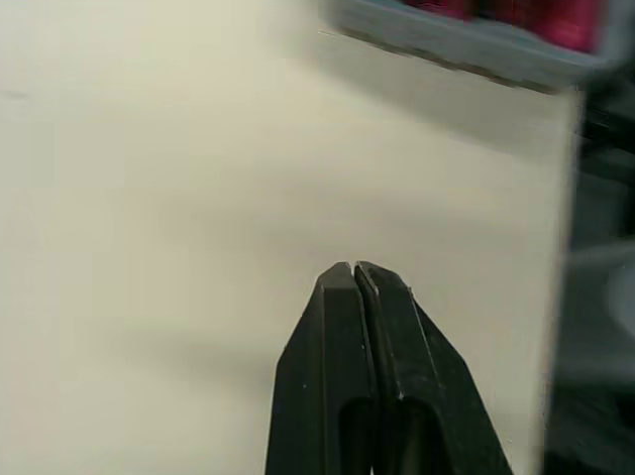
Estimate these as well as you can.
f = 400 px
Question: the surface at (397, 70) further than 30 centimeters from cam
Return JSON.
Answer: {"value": false}

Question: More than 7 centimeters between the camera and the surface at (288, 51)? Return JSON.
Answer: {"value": true}

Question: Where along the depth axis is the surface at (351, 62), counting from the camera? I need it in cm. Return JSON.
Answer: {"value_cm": 17.2}

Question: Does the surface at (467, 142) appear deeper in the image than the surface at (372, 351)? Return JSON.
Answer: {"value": true}

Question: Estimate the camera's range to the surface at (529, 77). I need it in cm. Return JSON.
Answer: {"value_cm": 16.6}

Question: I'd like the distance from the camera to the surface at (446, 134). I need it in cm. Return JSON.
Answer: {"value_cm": 16.6}

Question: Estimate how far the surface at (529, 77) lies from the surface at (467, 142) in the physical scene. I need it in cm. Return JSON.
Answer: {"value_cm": 3.9}

